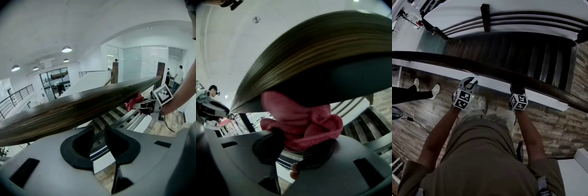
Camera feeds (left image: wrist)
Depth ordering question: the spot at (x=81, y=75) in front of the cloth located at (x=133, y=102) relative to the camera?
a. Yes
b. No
b.
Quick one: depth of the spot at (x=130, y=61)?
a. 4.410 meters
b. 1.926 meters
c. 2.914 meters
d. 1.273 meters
c.
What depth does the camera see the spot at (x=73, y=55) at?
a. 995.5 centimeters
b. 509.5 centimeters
b.
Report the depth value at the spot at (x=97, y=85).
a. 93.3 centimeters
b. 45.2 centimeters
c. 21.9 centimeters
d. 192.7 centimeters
d.
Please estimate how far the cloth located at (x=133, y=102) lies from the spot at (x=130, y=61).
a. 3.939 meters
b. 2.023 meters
a.
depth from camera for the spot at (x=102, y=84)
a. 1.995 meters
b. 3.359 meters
a.
